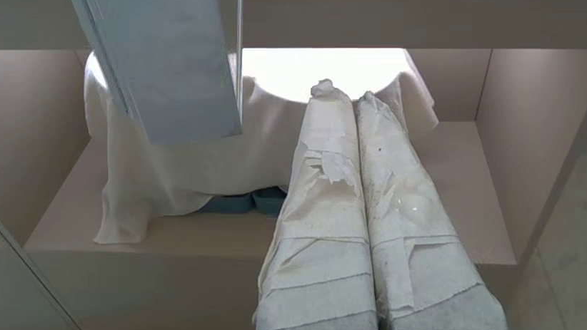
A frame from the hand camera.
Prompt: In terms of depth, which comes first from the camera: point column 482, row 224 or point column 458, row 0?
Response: point column 458, row 0

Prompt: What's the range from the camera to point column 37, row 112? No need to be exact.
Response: approximately 83 centimetres

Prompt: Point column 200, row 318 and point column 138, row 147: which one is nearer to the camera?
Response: point column 138, row 147

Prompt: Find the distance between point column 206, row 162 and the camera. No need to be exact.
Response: approximately 74 centimetres

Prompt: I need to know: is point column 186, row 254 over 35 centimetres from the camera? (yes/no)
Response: yes

